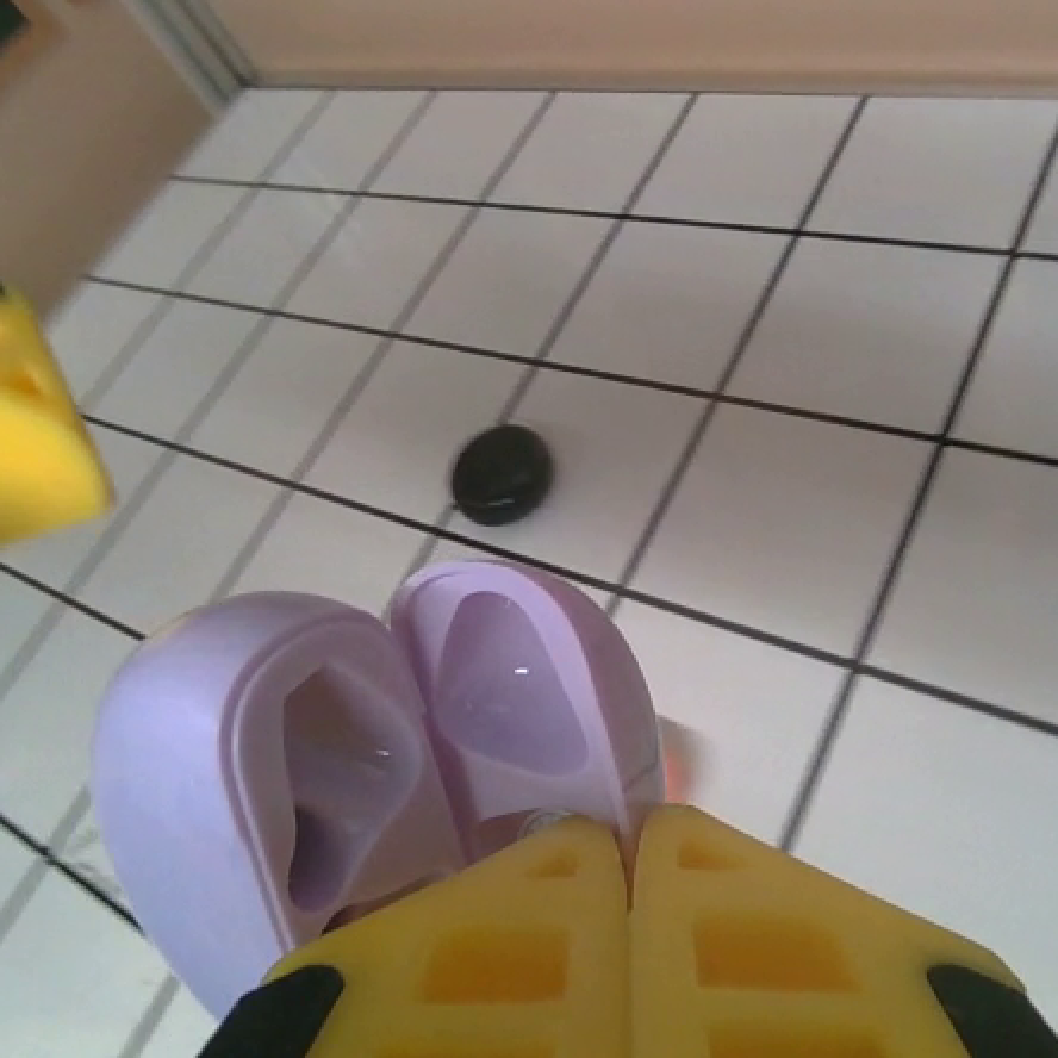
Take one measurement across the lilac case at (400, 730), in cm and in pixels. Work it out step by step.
Real span ~ 4.9 cm
Edge pixels: (114, 854), (619, 637)
Span in pixels = sqrt((619 - 114)**2 + (854 - 637)**2) = 550 px
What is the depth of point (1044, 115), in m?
0.438
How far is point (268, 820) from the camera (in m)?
0.074
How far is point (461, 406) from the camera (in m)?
0.471
